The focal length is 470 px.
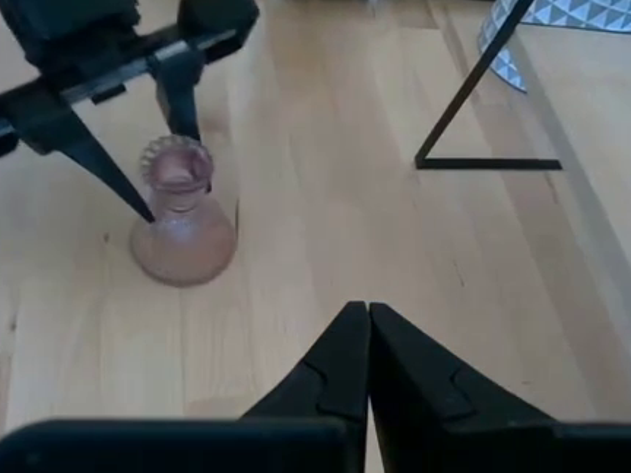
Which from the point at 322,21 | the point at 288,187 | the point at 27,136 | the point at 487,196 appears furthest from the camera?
the point at 322,21

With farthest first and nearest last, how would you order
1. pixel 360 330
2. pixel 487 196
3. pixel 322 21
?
1. pixel 322 21
2. pixel 487 196
3. pixel 360 330

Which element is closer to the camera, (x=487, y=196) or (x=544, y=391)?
(x=544, y=391)

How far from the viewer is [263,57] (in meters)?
0.44

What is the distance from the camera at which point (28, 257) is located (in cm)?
30.7

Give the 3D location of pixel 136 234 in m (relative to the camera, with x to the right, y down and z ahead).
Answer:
(-0.122, -0.001, 0.327)

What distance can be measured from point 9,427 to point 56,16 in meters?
0.21

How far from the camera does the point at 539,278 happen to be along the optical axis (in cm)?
37.9

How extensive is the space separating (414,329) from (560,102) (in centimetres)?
22.4

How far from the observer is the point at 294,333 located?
31.7 cm

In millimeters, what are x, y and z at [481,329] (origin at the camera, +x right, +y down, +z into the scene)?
(123, 68, 347)

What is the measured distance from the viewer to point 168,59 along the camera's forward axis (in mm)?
266

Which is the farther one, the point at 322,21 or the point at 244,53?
the point at 322,21

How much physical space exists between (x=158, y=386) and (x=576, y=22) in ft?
1.46

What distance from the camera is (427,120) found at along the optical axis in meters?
0.44

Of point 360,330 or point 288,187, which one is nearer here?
point 360,330

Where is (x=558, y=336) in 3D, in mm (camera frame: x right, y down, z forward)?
(187, 77, 357)

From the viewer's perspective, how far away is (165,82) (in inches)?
10.59

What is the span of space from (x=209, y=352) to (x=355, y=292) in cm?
10.9

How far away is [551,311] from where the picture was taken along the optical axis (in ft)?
1.20

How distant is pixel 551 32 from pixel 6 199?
367 millimetres

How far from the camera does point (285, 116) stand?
407 millimetres

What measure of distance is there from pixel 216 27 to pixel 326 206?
0.15 metres
